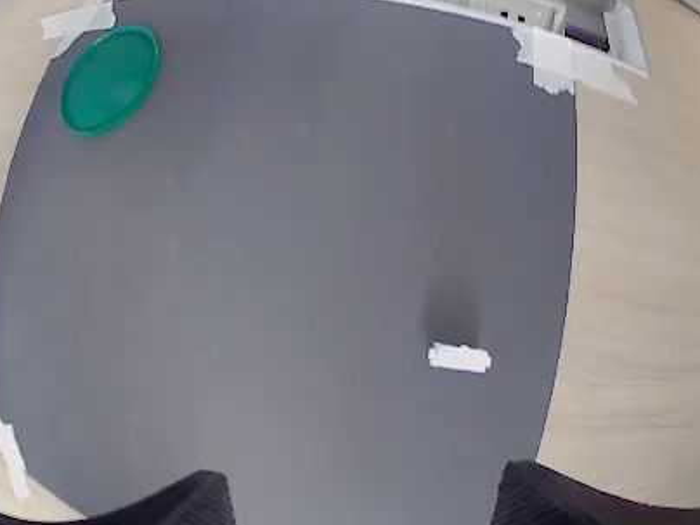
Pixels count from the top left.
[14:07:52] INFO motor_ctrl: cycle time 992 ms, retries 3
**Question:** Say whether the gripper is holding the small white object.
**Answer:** No, it isn't.

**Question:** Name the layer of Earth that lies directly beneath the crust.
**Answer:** The mantle lies directly beneath Earth's crust.

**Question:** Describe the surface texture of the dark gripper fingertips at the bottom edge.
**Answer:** Fine ridges

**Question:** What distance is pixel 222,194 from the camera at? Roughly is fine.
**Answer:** 26 centimetres.

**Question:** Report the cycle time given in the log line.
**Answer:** The cycle time is 992 ms.

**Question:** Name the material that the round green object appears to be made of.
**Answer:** Plastic

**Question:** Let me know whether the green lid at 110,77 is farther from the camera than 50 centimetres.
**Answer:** No.

